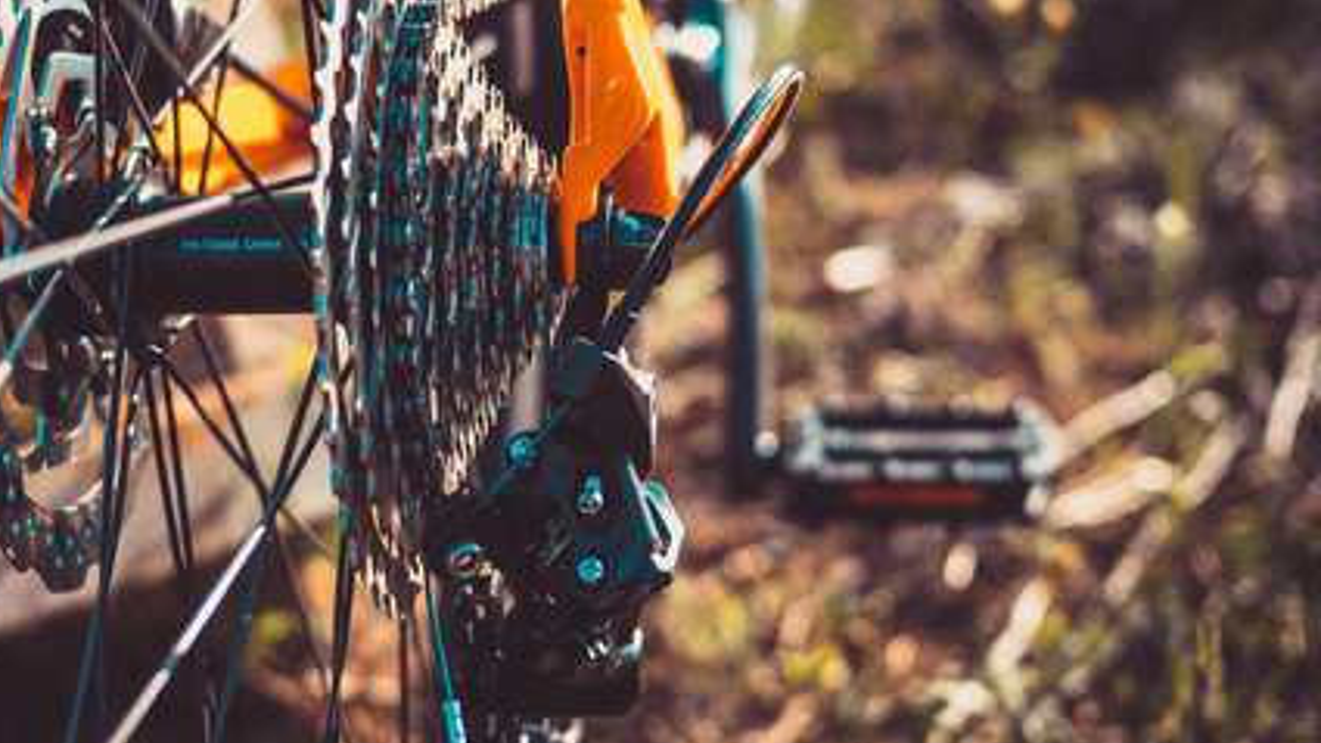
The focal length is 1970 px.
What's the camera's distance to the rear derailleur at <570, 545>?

470 millimeters

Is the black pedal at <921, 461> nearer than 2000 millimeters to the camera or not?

yes

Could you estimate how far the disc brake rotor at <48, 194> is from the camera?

501 millimeters

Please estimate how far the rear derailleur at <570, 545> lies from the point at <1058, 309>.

605 millimeters

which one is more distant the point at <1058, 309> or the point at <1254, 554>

the point at <1058, 309>

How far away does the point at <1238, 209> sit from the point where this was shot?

1015 millimeters

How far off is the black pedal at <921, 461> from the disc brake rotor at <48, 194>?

377 millimeters

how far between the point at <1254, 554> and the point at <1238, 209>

283 millimeters

